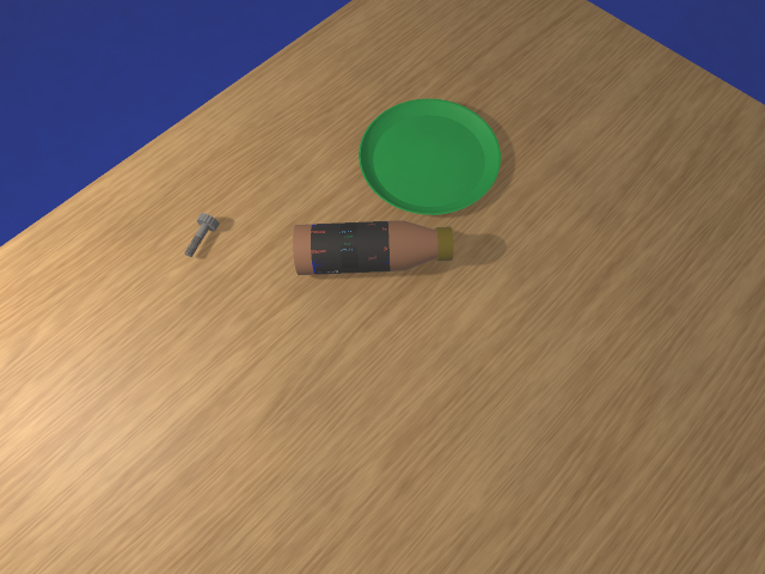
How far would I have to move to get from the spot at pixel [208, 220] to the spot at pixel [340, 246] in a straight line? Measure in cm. 13.5 centimeters.
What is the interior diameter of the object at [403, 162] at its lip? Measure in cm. 13.6 centimeters.
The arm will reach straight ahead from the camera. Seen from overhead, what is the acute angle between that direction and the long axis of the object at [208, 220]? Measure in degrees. 25°.
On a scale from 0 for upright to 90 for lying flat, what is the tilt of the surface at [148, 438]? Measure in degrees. 90°.
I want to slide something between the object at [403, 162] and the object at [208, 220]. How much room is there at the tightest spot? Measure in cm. 14.4 centimeters.
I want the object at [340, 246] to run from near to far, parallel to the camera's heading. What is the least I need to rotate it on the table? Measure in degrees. 89°.
